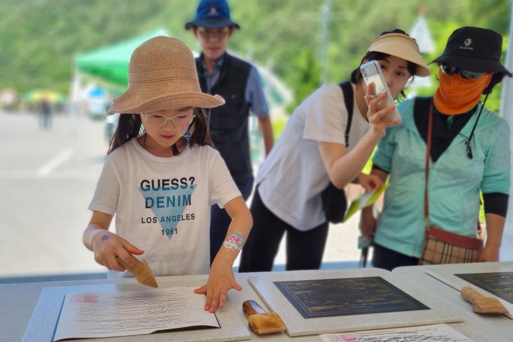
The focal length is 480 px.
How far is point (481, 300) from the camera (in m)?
1.193
